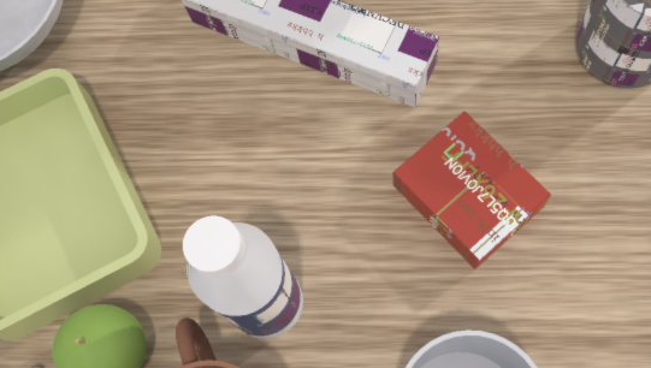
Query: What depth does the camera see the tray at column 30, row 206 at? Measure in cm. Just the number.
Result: 58.8
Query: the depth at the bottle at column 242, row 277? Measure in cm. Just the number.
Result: 41.3
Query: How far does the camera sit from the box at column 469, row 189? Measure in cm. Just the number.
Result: 53.0
